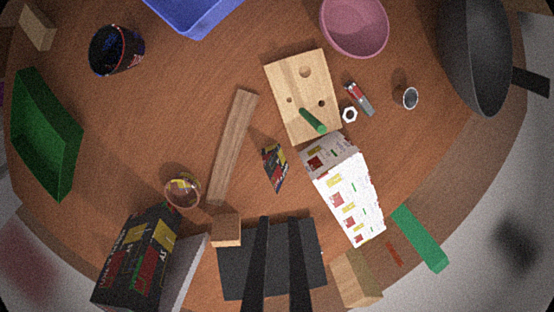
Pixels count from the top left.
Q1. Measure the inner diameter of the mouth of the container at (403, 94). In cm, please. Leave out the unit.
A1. 2.8

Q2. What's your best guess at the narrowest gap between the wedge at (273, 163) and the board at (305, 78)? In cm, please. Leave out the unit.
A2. 1.3

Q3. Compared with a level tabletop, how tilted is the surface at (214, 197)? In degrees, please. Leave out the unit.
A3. 0

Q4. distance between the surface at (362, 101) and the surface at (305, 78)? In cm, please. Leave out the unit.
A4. 7.8

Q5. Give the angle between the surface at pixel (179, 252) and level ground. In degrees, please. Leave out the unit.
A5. 75

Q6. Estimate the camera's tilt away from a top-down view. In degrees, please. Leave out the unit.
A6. 28

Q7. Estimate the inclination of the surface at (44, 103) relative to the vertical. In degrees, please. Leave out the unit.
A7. 0

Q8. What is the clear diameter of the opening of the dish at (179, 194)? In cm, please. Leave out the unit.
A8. 4.5

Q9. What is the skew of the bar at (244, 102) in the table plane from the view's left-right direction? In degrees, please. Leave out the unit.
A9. 68

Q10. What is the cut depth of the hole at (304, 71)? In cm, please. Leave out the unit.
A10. 0.6

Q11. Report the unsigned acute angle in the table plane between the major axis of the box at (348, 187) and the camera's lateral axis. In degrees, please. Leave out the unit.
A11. 58

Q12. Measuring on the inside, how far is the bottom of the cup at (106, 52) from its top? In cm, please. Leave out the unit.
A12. 4.6

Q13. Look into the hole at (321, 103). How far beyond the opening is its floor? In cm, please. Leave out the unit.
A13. 1.2

